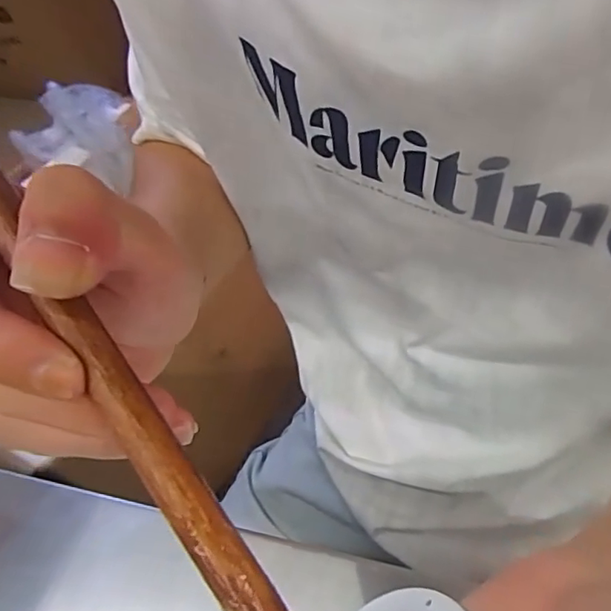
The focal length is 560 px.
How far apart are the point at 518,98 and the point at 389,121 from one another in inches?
2.31

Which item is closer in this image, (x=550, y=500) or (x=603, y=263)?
(x=603, y=263)

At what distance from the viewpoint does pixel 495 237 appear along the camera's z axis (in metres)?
0.266

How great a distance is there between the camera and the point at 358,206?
30.9cm

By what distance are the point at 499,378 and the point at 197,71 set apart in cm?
23.5

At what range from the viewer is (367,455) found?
1.300ft

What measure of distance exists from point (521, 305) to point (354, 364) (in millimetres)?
153

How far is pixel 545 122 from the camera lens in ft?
0.645

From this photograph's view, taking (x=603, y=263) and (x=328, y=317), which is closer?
(x=603, y=263)

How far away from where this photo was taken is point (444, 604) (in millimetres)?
165

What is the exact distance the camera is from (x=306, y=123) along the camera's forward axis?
0.913ft

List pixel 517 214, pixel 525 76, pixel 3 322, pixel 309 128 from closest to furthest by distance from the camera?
pixel 3 322, pixel 525 76, pixel 517 214, pixel 309 128

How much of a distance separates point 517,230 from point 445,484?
7.61 inches

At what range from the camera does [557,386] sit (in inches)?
12.43

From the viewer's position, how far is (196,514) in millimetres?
134

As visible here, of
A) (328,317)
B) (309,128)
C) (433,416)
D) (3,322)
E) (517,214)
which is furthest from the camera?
(328,317)

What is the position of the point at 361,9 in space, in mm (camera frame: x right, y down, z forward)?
(21, -98, 208)

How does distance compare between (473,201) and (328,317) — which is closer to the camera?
(473,201)

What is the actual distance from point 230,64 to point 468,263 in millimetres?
150

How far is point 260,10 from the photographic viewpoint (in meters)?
0.249

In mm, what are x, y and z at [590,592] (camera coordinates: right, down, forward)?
(79, 79, 135)

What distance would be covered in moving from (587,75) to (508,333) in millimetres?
170

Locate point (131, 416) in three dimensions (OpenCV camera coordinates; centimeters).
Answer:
(-4.2, 2.9, 14.1)
